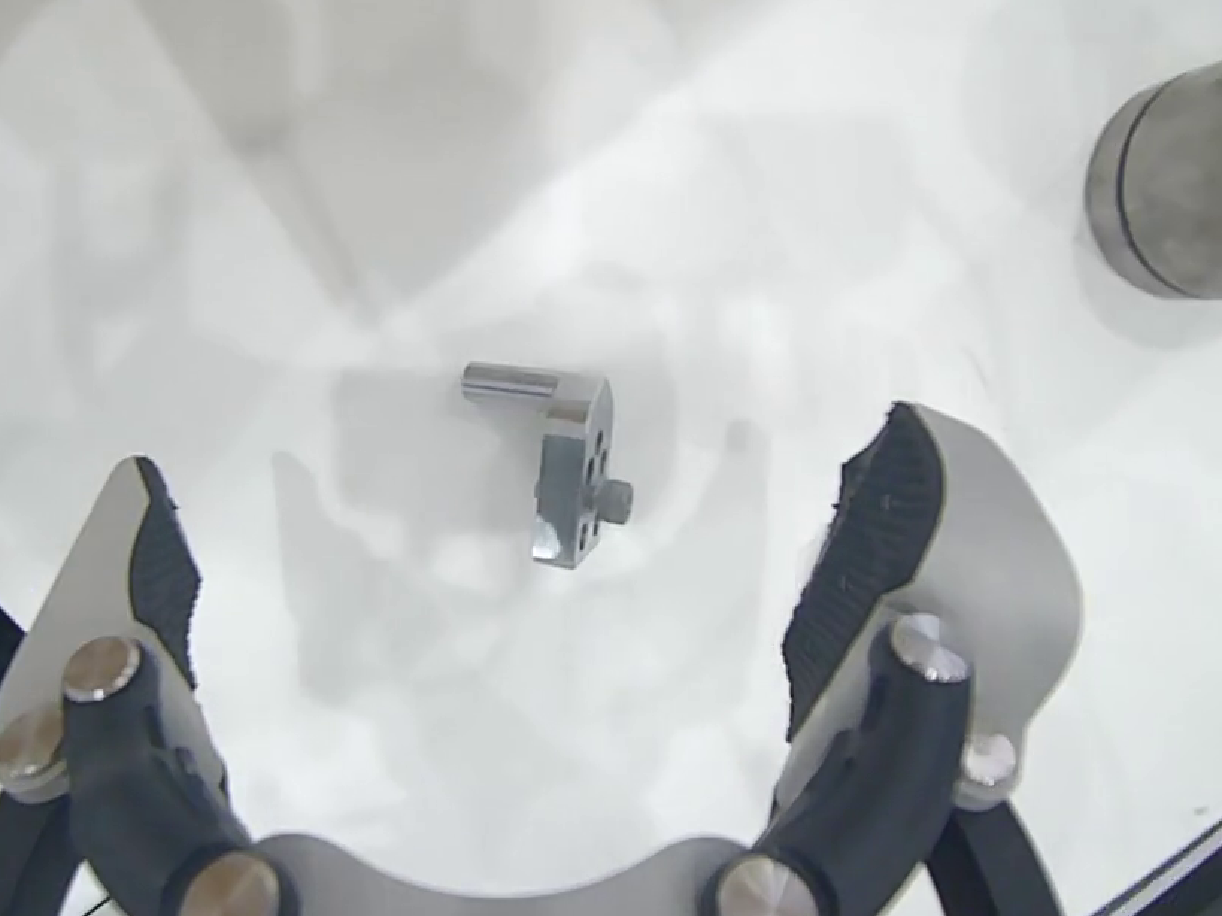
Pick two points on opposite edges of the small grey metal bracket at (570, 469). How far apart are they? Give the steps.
True span: about 4.4 cm
Opposite edges: (526, 367), (598, 535)
Span in pixels = sqrt((598 - 526)^2 + (535 - 367)^2) = 183 px
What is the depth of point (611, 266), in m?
0.169
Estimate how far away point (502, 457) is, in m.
0.179
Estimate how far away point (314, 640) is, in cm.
19.2
